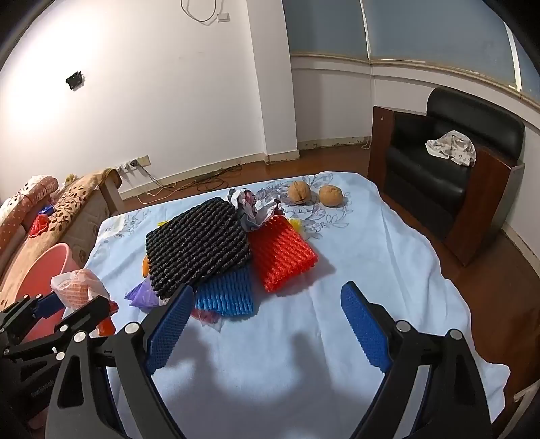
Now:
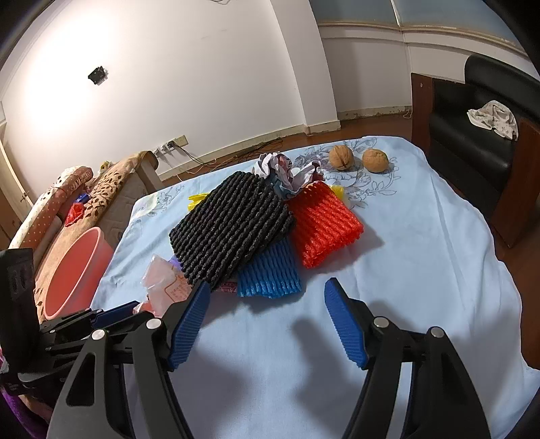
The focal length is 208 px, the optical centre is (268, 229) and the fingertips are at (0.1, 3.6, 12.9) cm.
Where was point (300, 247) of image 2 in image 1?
[262, 273]
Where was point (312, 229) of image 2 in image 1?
[272, 258]
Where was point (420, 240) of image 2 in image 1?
[369, 266]
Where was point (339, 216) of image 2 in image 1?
[296, 247]
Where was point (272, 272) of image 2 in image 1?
[229, 294]
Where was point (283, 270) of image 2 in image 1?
[238, 294]
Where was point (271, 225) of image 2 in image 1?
[234, 252]
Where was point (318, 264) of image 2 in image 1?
[278, 289]
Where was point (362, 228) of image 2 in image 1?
[316, 258]
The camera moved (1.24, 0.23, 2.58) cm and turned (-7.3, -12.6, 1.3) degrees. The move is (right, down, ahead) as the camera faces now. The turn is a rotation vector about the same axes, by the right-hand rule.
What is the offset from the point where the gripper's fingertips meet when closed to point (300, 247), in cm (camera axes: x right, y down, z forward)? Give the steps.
In image 1: (262, 273)
Lens distortion: too large to triangulate
Estimated depth ≈ 17.3 cm
Right of the camera = (x − centre x) × depth / focal length = (300 − 268) × 17.3 / 208 = 2.7 cm
Down from the camera = (y − centre y) × depth / focal length = (247 − 229) × 17.3 / 208 = 1.5 cm
From the fingertips = (right, down, depth) − fingertips = (2.7, 1.5, 17.3) − (0.1, 3.6, 12.9) = (2.6, -2.1, 4.4) cm
If I closed now, would that point be between the fingertips? no
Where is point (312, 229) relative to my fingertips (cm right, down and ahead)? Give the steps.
In image 1: (272, 258)
Lens distortion: small
Corrected for the turn = (272, 258) rotated by (7.3, 12.6, -1.3) degrees = (319, 231)
Disparity in x = 319 − 312 = 7 px, too small to triangulate
Estimated depth ≈ 17.5 cm
Right of the camera = (x − centre x) × depth / focal length = (312 − 268) × 17.5 / 208 = 3.7 cm
Down from the camera = (y − centre y) × depth / focal length = (229 − 229) × 17.5 / 208 = 0.0 cm
From the fingertips = (right, down, depth) − fingertips = (3.7, 0.0, 17.5) − (0.1, 3.6, 12.9) = (3.6, -3.6, 4.6) cm
If I closed now, would that point be between the fingertips? no
